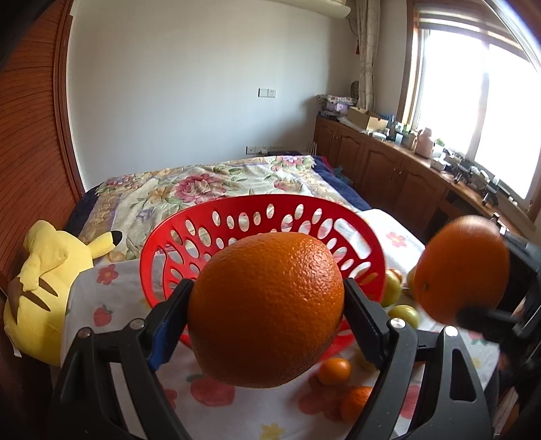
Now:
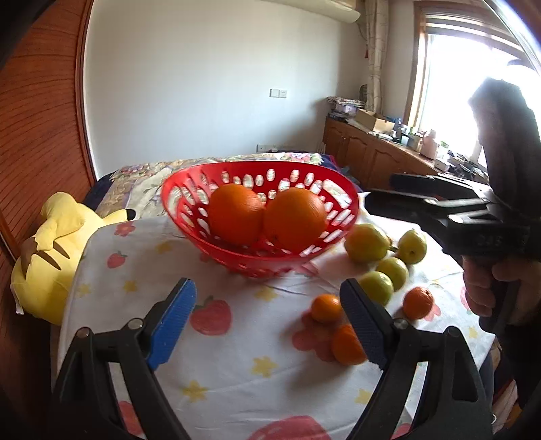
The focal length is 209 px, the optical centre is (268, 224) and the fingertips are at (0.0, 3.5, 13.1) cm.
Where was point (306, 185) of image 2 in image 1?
[313, 223]
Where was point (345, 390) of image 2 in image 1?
out of view
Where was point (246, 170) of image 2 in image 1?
[240, 207]
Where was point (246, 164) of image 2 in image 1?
[241, 200]
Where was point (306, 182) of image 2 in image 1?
[313, 220]
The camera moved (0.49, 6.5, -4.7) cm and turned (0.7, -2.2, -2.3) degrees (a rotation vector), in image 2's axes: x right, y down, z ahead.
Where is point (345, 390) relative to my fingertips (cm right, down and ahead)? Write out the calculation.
In image 1: out of view, so can't triangulate
Depth: about 14.5 cm
Right of the camera: about 7.5 cm
Down from the camera: about 16.3 cm
From the fingertips = (right, down, depth) - fingertips = (7.5, 16.3, 14.5) - (0.0, 3.5, 13.1) = (7.5, 12.8, 1.4) cm
Between the fingers? no
